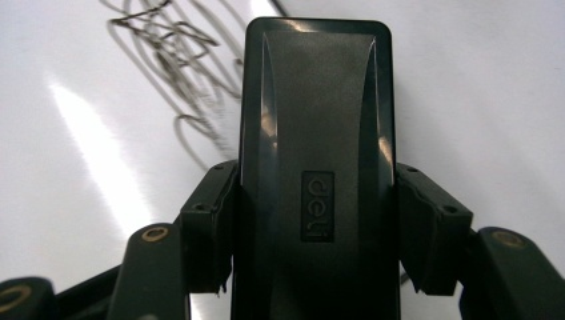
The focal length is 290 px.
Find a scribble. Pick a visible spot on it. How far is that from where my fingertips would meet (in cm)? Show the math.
Where the fingertips would meet: pixel (304, 176), depth ~ 11.2 cm
Scribble: pixel (175, 52), depth ~ 12.3 cm
Ahead = object depth - fingertip depth = 12.3 - 11.2 = 1.1 cm
Right of the fingertips ~ -5.4 cm
Down from the fingertips ~ -5.2 cm
Distance = sqrt(ahead**2 + right**2 + down**2) = sqrt(1.1**2 + (-5.4)**2 + (-5.2)**2) = 7.6 cm
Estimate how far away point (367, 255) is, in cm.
7.7
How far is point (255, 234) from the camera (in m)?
0.078
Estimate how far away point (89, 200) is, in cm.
11.2
